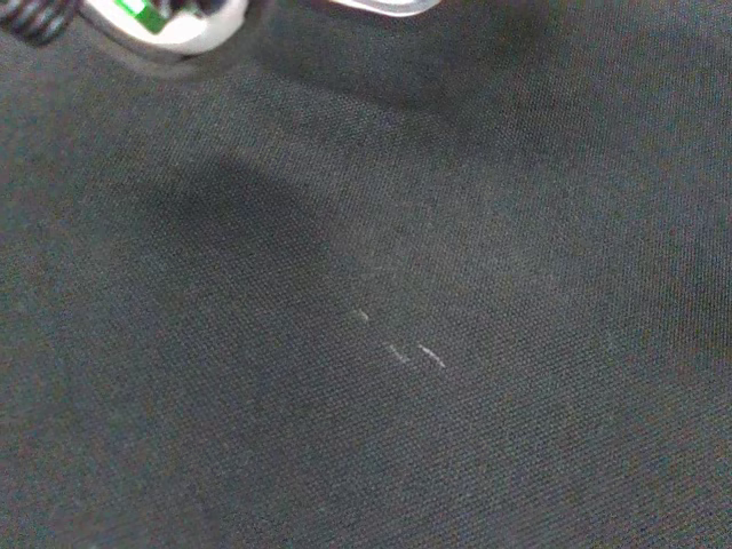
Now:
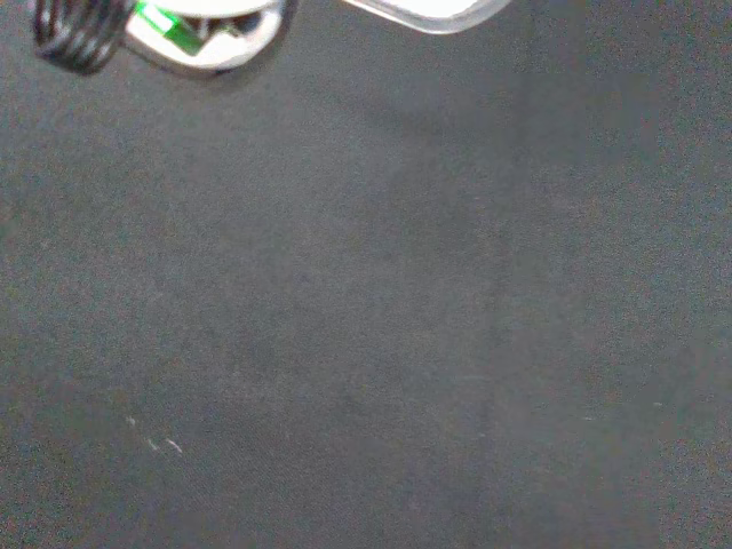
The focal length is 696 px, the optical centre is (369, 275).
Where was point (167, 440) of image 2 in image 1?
[420, 347]
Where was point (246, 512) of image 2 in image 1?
[554, 468]
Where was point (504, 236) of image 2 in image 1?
out of view
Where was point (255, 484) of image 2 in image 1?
[563, 421]
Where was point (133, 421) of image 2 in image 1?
[364, 316]
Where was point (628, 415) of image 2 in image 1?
out of view
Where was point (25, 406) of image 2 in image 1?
[201, 293]
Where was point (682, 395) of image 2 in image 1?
out of view
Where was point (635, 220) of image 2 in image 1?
out of view
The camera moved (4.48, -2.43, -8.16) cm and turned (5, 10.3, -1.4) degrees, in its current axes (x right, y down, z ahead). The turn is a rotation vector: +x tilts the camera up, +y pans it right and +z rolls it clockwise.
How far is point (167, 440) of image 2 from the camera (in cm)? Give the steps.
Same point in image 1: (420, 347)
Lens distortion: small
With the camera's turn undone = (420, 347) rotated by (-5, -10.3, 1.4) degrees = (292, 409)
Parallax in x = 292 - 167 = 125 px
Pixels from centre = 292 - 369 = -77 px
Depth = (focal length · move right - pixels from centre · move ahead) / parallax = (696 · 4.48 - (-77) · (-8.16)) / 125 = (3118.08 - 628.32) / 125 = 2489.76 / 125 = 19.9 cm
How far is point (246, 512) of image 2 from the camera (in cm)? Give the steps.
Same point in image 1: (554, 468)
Lens distortion: small
With the camera's turn undone = (554, 468) rotated by (-5, -10.3, 1.4) degrees = (423, 531)
Parallax in x = 423 - 246 = 177 px
Pixels from centre = 423 - 369 = 54 px
Depth = (focal length · move right - pixels from centre · move ahead) / parallax = (696 · 4.48 - 54 · (-8.16)) / 177 = (3118.08 - (-440.64)) / 177 = 3558.72 / 177 = 20.1 cm
